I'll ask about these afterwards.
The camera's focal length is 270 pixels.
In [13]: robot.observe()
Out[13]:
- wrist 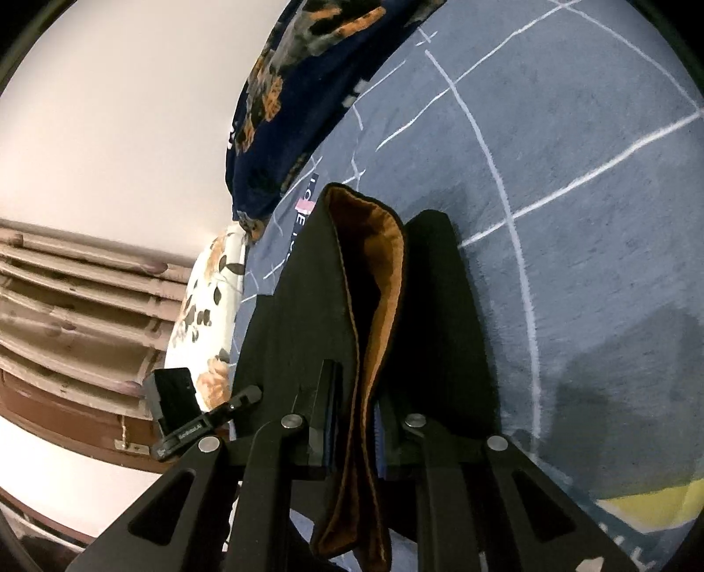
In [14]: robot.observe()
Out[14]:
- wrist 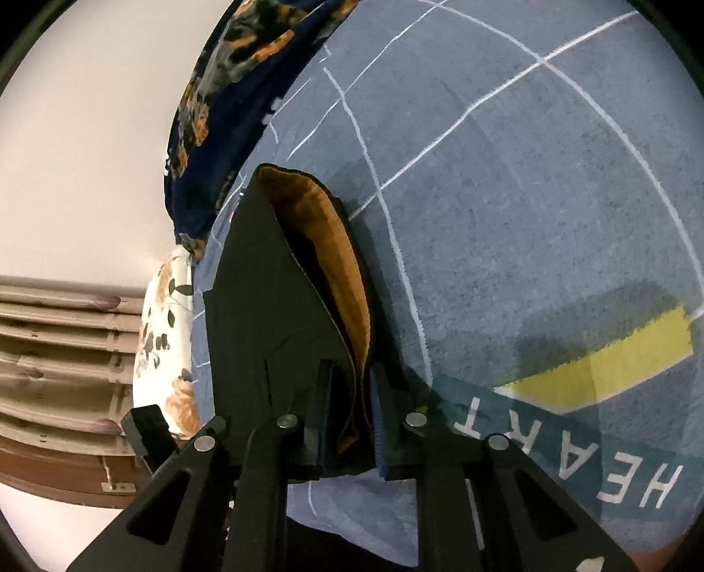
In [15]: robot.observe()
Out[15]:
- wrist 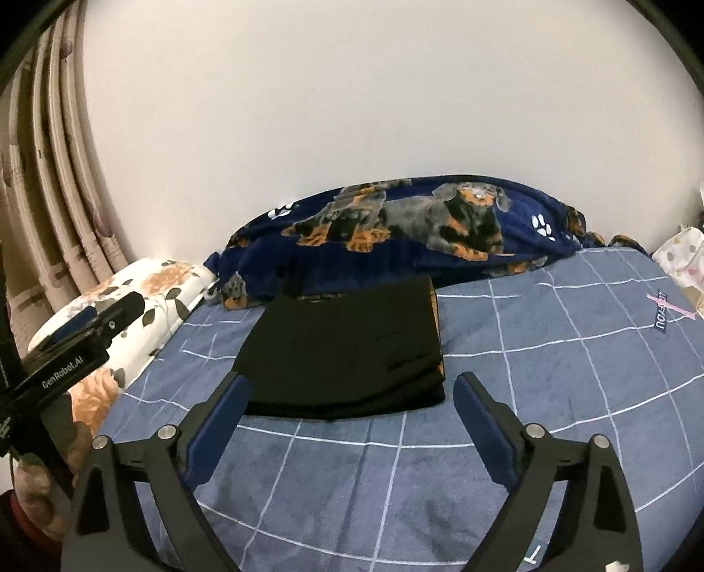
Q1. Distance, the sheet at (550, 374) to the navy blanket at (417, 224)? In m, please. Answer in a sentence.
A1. That's roughly 0.294 m.

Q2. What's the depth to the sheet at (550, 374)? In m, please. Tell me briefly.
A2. Maybe 0.244 m.

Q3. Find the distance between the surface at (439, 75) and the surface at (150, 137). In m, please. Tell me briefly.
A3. Just about 0.792 m.

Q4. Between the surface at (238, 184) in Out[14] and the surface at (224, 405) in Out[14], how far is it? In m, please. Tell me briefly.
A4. Best guess: 0.323 m.

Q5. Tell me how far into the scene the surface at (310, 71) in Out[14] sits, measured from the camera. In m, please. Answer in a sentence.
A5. It's roughly 0.239 m from the lens.

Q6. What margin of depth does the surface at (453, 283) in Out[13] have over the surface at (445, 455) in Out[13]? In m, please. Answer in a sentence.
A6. The surface at (453, 283) in Out[13] is 0.054 m farther back.

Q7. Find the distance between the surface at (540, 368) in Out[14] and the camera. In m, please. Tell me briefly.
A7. Depth: 0.075 m.

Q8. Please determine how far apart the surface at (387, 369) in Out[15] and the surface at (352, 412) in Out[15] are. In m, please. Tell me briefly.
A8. approx 0.061 m

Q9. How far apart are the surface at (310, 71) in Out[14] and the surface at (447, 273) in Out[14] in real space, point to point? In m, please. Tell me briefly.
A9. Close to 0.307 m.

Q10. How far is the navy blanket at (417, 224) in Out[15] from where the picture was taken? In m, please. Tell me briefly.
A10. About 0.413 m.

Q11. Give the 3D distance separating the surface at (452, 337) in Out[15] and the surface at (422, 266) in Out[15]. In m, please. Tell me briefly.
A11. 0.129 m or so.

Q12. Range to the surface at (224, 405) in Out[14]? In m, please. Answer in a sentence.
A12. That's 0.270 m.

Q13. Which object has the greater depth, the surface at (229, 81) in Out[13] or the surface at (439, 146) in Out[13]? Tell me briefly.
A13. The surface at (229, 81) in Out[13].

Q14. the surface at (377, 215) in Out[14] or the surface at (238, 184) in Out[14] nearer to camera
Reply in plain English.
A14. The surface at (377, 215) in Out[14], by the look of it.

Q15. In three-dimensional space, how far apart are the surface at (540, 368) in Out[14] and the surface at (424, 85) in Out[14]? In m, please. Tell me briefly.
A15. Just about 0.159 m.

